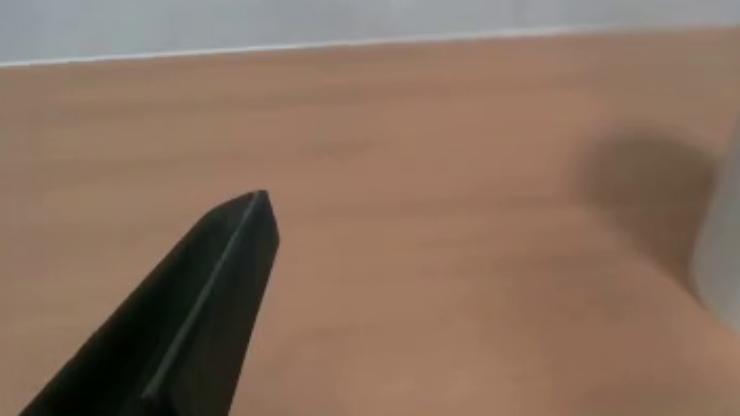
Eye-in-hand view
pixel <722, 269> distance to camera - 18.4 in
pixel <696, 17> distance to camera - 33.9 in
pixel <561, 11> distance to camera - 33.7 in
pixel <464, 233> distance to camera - 23.3 in
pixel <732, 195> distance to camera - 17.3 in
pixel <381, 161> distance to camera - 26.7 in
